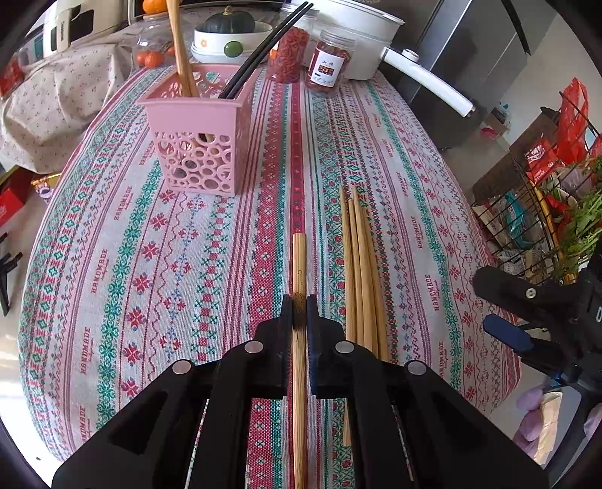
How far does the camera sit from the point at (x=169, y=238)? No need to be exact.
Around 7 inches.
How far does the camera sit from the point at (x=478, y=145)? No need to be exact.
Around 53 inches.
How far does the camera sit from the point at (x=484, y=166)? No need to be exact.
Around 47 inches.
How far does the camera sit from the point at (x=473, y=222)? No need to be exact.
Around 11 inches.
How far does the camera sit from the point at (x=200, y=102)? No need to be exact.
Around 4 inches.
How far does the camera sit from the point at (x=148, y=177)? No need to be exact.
Around 8 inches.
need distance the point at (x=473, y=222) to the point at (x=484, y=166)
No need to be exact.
Just about 58 inches.
